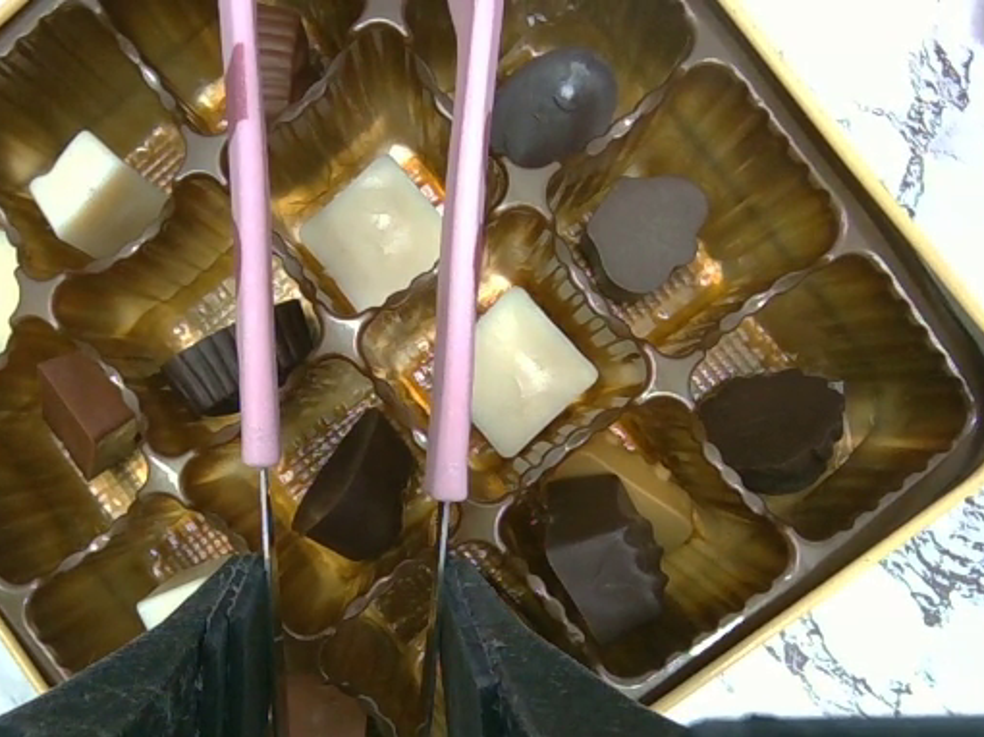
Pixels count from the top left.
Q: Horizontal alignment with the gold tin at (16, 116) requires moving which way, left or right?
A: Left.
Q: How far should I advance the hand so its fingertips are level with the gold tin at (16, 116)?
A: 8.5 cm.
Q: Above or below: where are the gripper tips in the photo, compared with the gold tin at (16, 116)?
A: Below.
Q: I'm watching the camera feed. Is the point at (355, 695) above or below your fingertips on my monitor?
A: Below.
